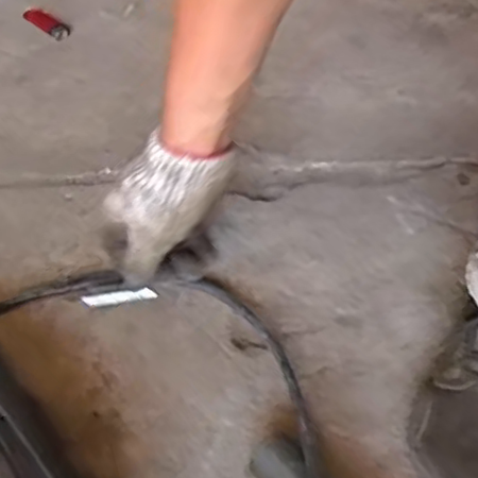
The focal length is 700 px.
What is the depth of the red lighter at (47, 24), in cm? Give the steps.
Endpoints: (26, 9), (68, 36)
Actual size ≈ 6.5 cm
Size in the image = √((68 − 26)² + (36 − 9)²) = 50 px
Distance from the camera = focal length × actual size / size in the image = 700 × 6.5 / 50 = 91.0 cm
